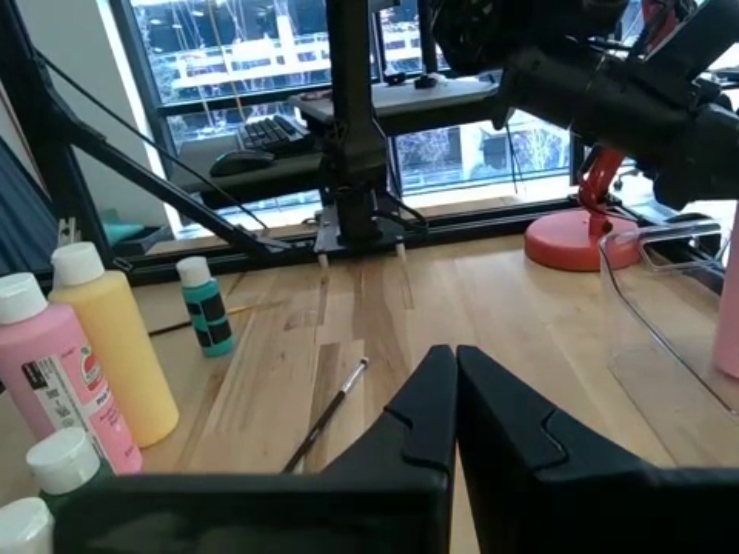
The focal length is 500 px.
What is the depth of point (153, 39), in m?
3.17
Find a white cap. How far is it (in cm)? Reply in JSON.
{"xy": [11, 293], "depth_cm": 29.3}
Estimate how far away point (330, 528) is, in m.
0.04
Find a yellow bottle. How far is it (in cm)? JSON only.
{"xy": [90, 287], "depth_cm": 34.3}
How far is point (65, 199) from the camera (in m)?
0.62
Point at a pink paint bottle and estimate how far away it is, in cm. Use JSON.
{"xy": [36, 343], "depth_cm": 29.7}
